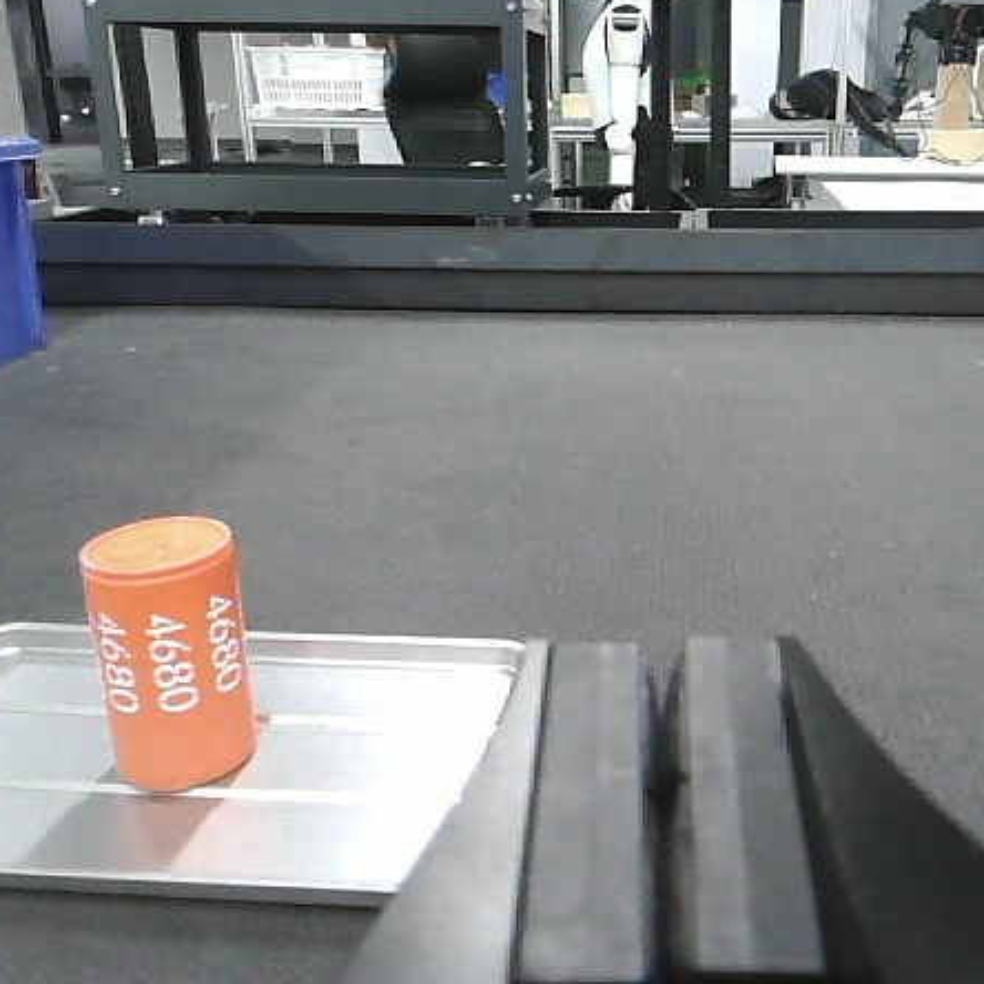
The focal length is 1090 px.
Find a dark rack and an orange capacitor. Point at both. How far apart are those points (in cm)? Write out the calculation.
Dark rack: at (318, 5), depth ≈ 161.2 cm
Orange capacitor: at (169, 650), depth ≈ 36.2 cm
Offset across the image ≈ 75.3 cm
Depth offset = 161.2 - 36.2 = 125.0 cm
Total distance = sqrt(offset across the image^2 + depth offset^2) = sqrt(75.3^2 + 125.0^2) = 145.9 cm
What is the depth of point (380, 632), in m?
0.47
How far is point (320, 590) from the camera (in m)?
0.51
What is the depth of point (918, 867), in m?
0.08
